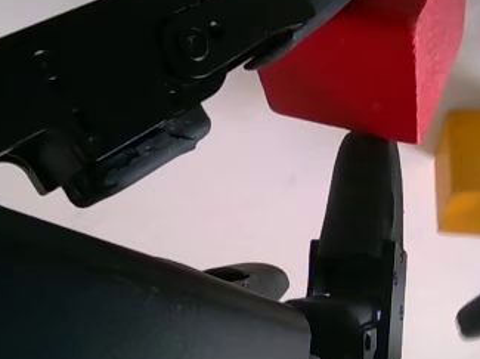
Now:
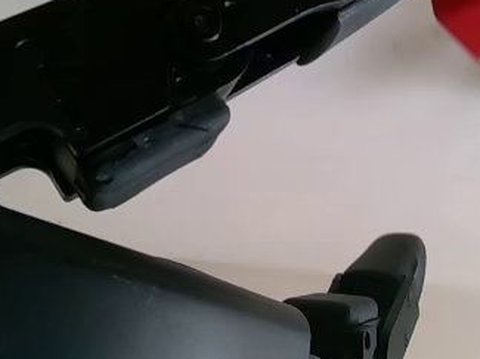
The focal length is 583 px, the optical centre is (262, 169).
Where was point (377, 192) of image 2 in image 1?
[212, 231]
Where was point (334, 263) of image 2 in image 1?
hidden
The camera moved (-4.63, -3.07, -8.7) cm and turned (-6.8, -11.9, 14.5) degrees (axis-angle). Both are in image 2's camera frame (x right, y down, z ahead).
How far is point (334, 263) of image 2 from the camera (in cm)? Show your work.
Match in image 1: hidden, so can't triangulate
Depth by eye ~ 74.9 cm
